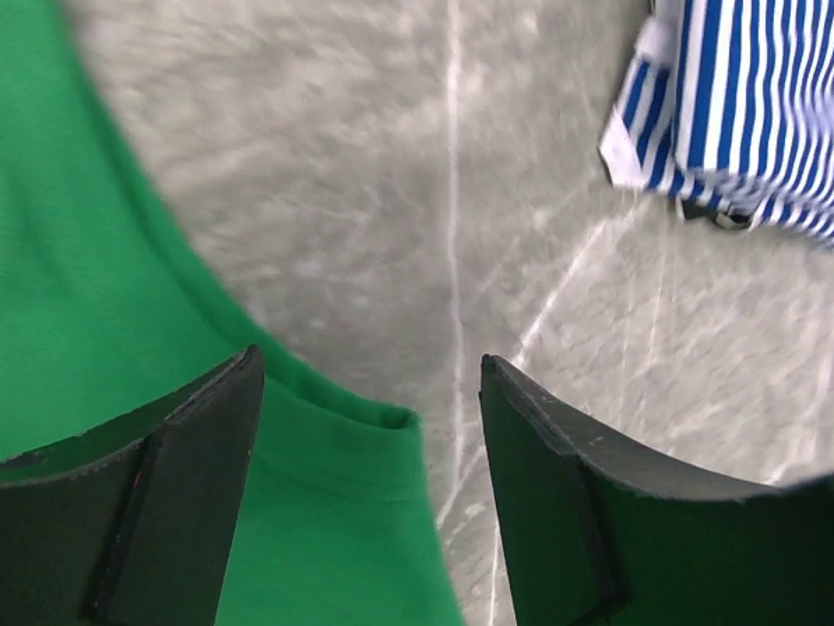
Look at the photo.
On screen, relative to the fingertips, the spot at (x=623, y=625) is lower.
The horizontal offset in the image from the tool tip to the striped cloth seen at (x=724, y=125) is 12.1 centimeters right.
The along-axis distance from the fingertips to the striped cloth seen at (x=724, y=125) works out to 8.8 centimeters.
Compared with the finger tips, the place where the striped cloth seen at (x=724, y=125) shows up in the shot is higher.
